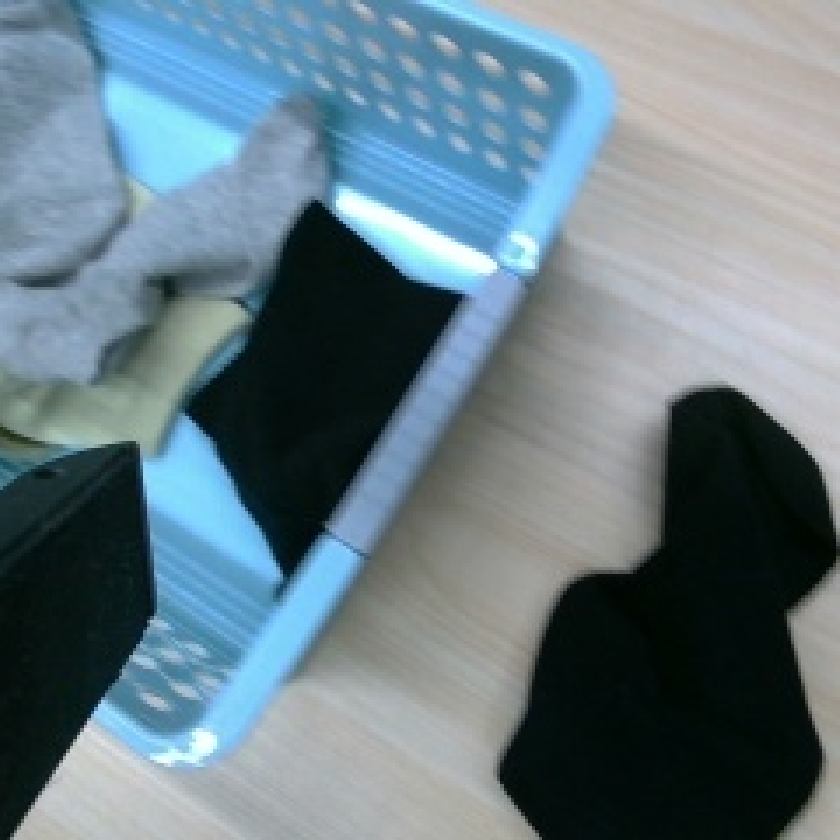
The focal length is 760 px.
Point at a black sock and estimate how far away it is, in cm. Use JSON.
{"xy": [295, 411], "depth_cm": 23.4}
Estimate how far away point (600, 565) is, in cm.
25.5
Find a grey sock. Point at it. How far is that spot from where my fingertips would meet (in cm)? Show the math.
Where the fingertips would meet: pixel (510, 464), depth ≈ 11.2 cm
Grey sock: pixel (201, 239), depth ≈ 27.6 cm
Forward = object depth − fingertip depth = 27.6 − 11.2 = 16.4 cm
Right of the fingertips ≈ -9.9 cm
Down from the fingertips ≈ -7.2 cm
Distance = √(forward² + right² + down²) = √(16.4² + (-9.9)² + (-7.2)²) = 20.5 cm
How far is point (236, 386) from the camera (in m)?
0.253
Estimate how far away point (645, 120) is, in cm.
28.9
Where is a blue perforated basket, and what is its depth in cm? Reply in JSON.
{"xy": [463, 99], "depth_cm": 24.5}
